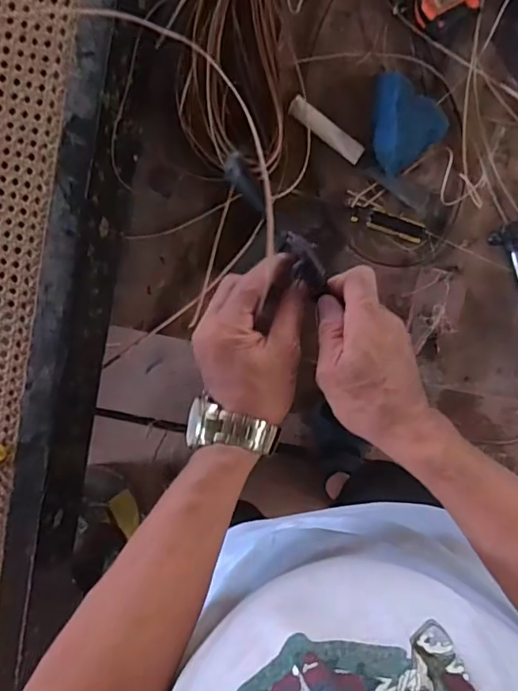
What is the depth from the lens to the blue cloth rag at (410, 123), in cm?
56.8
